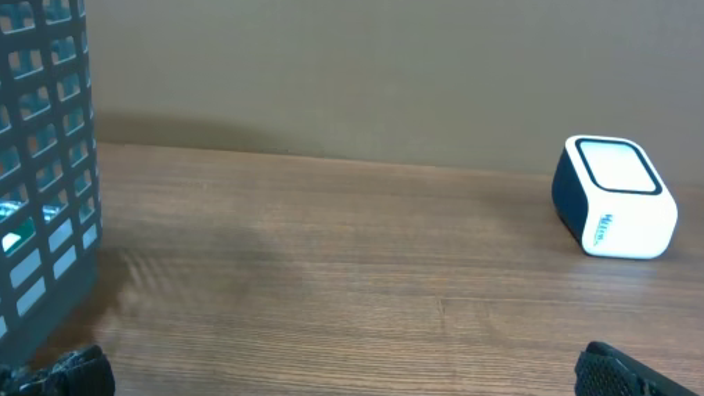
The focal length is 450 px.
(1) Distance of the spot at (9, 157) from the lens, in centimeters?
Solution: 24.7
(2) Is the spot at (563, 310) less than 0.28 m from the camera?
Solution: No.
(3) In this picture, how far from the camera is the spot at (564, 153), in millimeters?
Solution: 498
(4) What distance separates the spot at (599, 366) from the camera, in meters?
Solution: 0.088
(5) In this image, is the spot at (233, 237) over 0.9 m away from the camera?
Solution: No.
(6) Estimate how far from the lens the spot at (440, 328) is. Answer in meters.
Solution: 0.352
